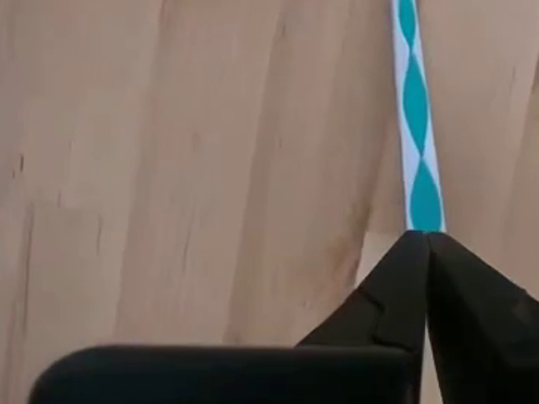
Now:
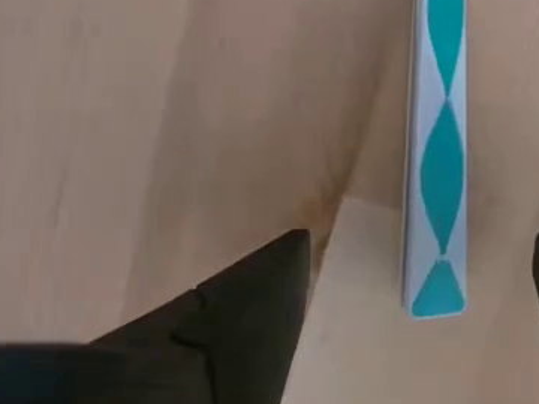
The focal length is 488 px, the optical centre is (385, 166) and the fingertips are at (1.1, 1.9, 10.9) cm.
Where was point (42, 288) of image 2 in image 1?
[177, 305]
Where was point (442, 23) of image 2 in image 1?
[413, 112]
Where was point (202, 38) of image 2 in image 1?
[269, 135]
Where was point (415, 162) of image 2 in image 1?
[406, 200]
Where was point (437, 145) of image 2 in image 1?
[420, 189]
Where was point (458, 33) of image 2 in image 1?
[425, 115]
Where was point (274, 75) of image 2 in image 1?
[314, 156]
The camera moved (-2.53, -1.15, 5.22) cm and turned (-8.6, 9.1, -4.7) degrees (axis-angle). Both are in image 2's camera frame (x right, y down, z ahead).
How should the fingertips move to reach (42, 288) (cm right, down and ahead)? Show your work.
In image 1: (177, 305)
Lens distortion: small
Corrected for the turn = (177, 305) rotated by (8.6, -9.1, 4.7) degrees = (77, 215)
Disparity in y = 215 - 288 = -73 px
Pixels from centre = 215 - 166 = 49 px
Depth = (focal length * move down - pixels from centre * move ahead) / disparity = (488 * (-1.15) - 49 * 5.22) / (-73) = (-561.2 - 255.78) / (-73) = -816.98 / (-73) = 11.2 cm
Right of the camera = (x - centre x) * depth / focal length = (42 - 385) * 11.2 / 488 = -7.9 cm
Down from the camera = (y - centre y) * depth / focal length = (288 - 166) * 11.2 / 488 = 2.8 cm
Offset = (right, down, depth) - fingertips = (-7.9, 2.8, 11.2) - (1.1, 1.9, 10.9) = (-9.0, 0.9, 0.3) cm
If I closed now, would that point be between the fingertips? no
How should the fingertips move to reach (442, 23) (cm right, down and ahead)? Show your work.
In image 1: (413, 112)
Lens distortion: small
Corrected for the turn = (413, 112) rotated by (8.6, -9.1, 4.7) degrees = (342, 35)
Disparity in x = 342 - 442 = -100 px
Pixels from centre = 342 - 385 = -43 px
Depth = (focal length * move right - pixels from centre * move ahead) / disparity = (488 * (-2.53) - (-43) * 5.22) / (-100) = (-1234.64 - (-224.46)) / (-100) = -1010.18 / (-100) = 10.1 cm
Right of the camera = (x - centre x) * depth / focal length = (442 - 385) * 10.1 / 488 = 1.2 cm
Down from the camera = (y - centre y) * depth / focal length = (23 - 166) * 10.1 / 488 = -3.0 cm
Offset = (right, down, depth) - fingertips = (1.2, -3.0, 10.1) - (1.1, 1.9, 10.9) = (0.1, -4.9, -0.8) cm
If I closed now, would that point be between the fingertips? no
